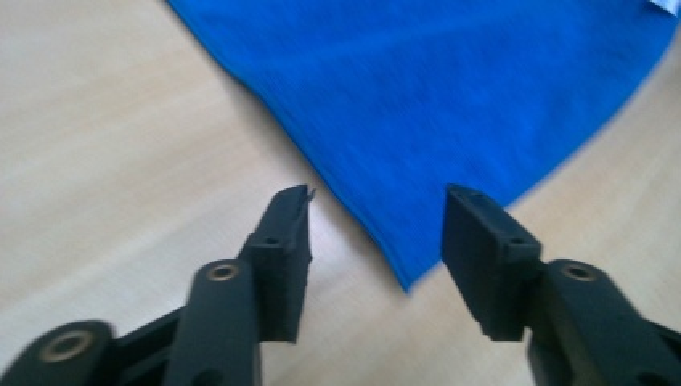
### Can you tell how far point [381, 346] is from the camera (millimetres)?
131 mm

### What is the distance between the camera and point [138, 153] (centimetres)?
15.0 cm

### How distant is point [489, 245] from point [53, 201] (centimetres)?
15.6 cm

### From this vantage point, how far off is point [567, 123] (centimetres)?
20.3 cm

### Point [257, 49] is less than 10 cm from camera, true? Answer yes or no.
No

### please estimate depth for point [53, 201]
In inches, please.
5.3 in

